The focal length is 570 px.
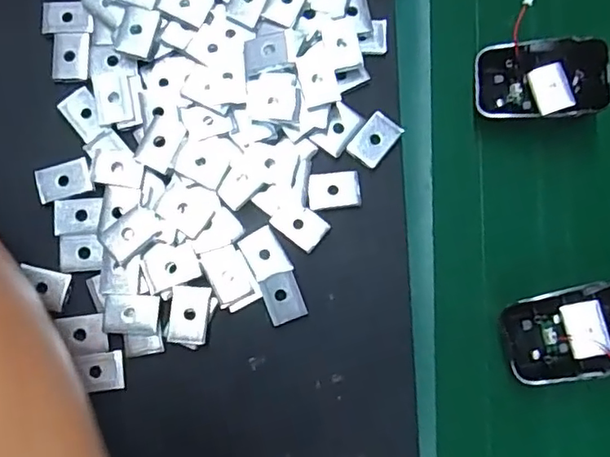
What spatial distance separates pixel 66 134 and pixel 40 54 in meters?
0.050

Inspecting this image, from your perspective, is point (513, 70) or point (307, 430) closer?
point (307, 430)

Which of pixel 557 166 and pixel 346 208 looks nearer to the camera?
pixel 346 208

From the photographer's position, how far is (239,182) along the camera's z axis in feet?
1.004

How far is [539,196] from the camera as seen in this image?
13.47 inches

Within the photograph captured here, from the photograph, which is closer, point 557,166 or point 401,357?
point 401,357

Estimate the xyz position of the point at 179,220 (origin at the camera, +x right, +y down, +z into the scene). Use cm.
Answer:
(-6.5, -0.4, 29.9)

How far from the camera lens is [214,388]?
0.971ft

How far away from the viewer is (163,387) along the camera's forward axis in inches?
11.61

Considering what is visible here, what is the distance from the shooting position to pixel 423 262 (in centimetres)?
31.1

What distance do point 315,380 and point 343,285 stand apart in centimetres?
5.2

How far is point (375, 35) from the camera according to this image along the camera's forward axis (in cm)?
32.4

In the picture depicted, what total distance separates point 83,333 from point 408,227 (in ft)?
0.593

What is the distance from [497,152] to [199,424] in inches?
9.03

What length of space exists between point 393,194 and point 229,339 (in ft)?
0.387

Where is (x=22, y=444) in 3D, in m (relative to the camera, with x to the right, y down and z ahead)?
(-0.109, 0.083, 0.219)

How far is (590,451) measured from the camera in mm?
556

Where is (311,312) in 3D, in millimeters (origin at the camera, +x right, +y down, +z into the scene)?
(4, 44, 303)

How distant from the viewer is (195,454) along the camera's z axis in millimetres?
291

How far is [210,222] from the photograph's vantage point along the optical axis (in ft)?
0.987
